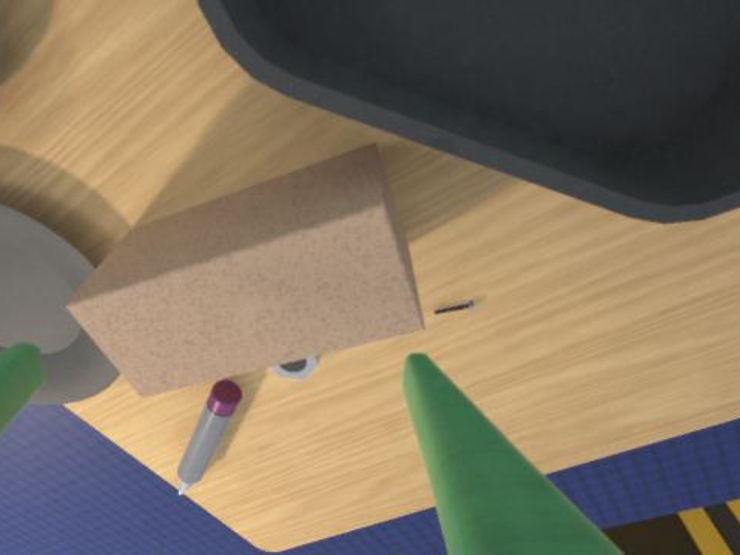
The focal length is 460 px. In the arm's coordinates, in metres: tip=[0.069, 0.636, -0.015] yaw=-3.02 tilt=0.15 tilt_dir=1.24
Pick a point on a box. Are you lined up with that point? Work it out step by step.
Box: at (256, 278)
Where the gripper would land: (255, 270)
Offset right in the image ≈ 0.000 m
Offset up in the image ≈ -0.003 m
Image right, in the arm's axes = (cos(yaw), sin(yaw)) = (cos(-3.02), sin(-3.02)) = (-0.993, -0.121)
Image up, in the arm's axes = (-sin(yaw), cos(yaw)) = (0.121, -0.993)
Move = offset right × image right + offset up × image up = 0.000 × (-0.993, -0.121) + (-0.003) × (0.121, -0.993) = (0.000, 0.003) m
New position = tip + move = (0.069, 0.636) + (0.000, 0.003) = (0.069, 0.639) m
Length of the move = √(0.000² + 0.003²) = 0.003 m
Lined up (within 0.02 m)? 0.003 < 0.02, so yes
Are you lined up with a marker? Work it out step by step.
Marker: at (208, 432)
Where the gripper would land: (255, 270)
Offset right in the image ≈ -0.043 m
Offset up in the image ≈ -0.153 m
Image right, in the arm's axes = (cos(yaw), sin(yaw)) = (cos(-3.02), sin(-3.02)) = (-0.993, -0.121)
Image up, in the arm's axes = (-sin(yaw), cos(yaw)) = (0.121, -0.993)
Move = offset right × image right + offset up × image up = -0.043 × (-0.993, -0.121) + (-0.153) × (0.121, -0.993) = (0.024, 0.157) m
New position = tip + move = (0.069, 0.636) + (0.024, 0.157) = (0.093, 0.793) m
Length of the move = √(0.024² + 0.157²) = 0.159 m
Lined up (within 0.02 m)? 0.159 ≥ 0.02, so no
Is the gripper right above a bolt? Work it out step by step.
Bolt: at (457, 307)
Where the gripper would land: (255, 270)
Offset right in the image ≈ 0.093 m
Offset up in the image ≈ -0.056 m
Image right, in the arm's axes = (cos(yaw), sin(yaw)) = (cos(-3.02), sin(-3.02)) = (-0.993, -0.121)
Image up, in the arm's axes = (-sin(yaw), cos(yaw)) = (0.121, -0.993)
Move = offset right × image right + offset up × image up = 0.093 × (-0.993, -0.121) + (-0.056) × (0.121, -0.993) = (-0.099, 0.044) m
New position = tip + move = (0.069, 0.636) + (-0.099, 0.044) = (-0.030, 0.680) m
Length of the move = √((-0.099)² + 0.044²) = 0.108 m
Lined up (within 0.02 m)? 0.108 ≥ 0.02, so no
